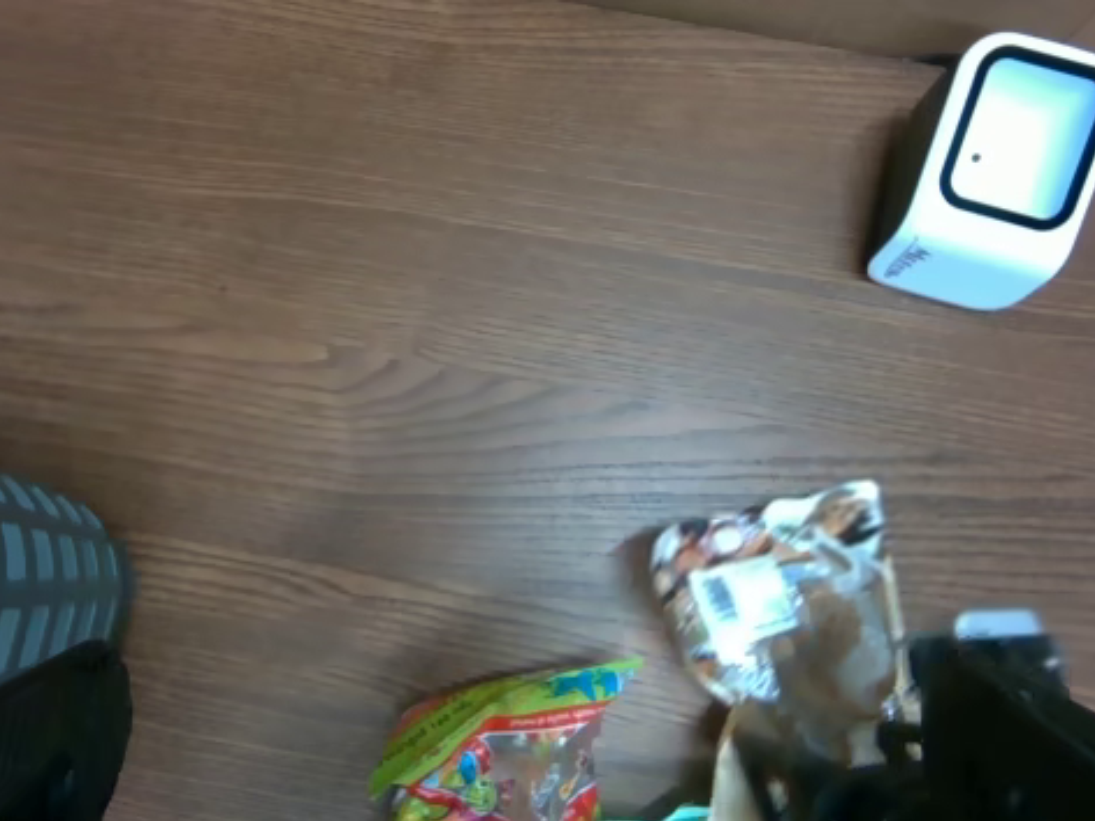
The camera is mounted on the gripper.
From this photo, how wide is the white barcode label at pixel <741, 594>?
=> Approximately 4.8 cm.
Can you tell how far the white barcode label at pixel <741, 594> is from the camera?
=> Approximately 38.5 cm.
